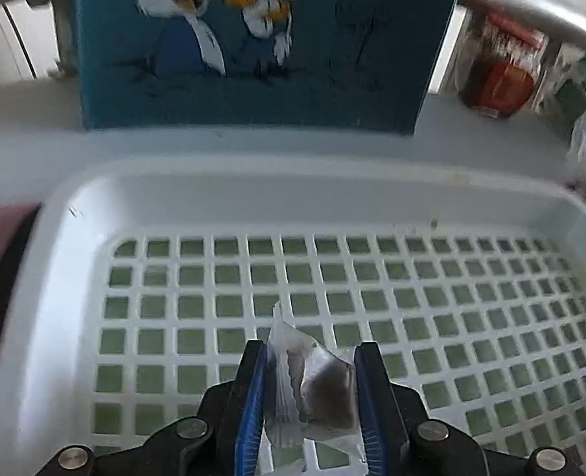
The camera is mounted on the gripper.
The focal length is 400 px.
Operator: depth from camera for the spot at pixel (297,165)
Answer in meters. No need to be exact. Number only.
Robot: 0.19
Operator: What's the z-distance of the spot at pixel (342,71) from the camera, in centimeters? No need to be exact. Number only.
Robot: 27
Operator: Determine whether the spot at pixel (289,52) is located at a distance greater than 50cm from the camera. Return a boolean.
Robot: False
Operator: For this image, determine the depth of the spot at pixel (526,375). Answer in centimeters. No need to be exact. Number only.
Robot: 15
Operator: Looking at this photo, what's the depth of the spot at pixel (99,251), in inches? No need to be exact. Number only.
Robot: 6
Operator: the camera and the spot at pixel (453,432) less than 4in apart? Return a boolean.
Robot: True
